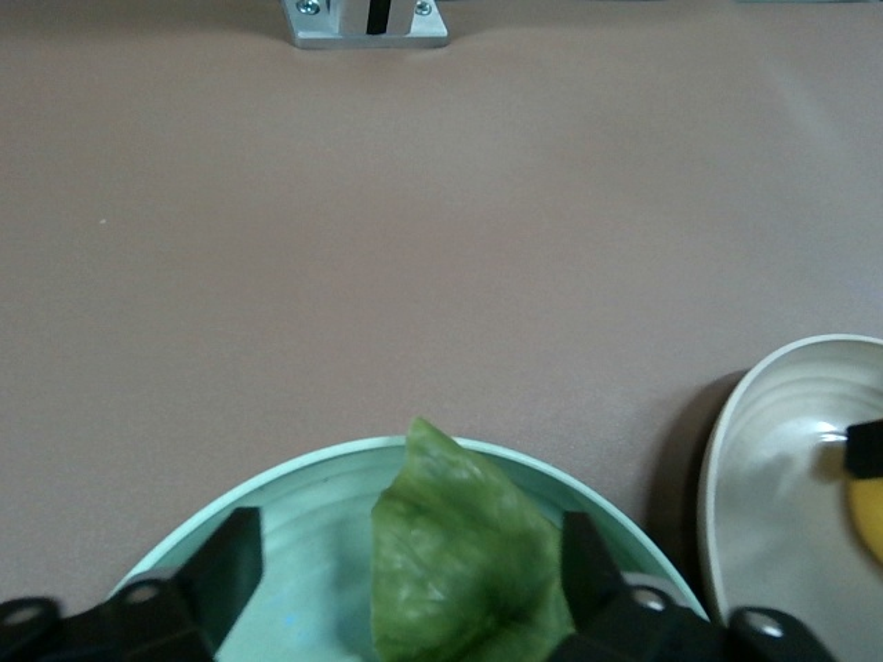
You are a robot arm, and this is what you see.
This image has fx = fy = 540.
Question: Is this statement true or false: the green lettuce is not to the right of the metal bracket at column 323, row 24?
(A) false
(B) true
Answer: A

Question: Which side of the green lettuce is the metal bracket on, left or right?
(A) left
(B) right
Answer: A

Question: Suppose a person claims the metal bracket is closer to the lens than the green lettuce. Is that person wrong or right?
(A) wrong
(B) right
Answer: A

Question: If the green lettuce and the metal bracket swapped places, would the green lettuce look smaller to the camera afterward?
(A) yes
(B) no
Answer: A

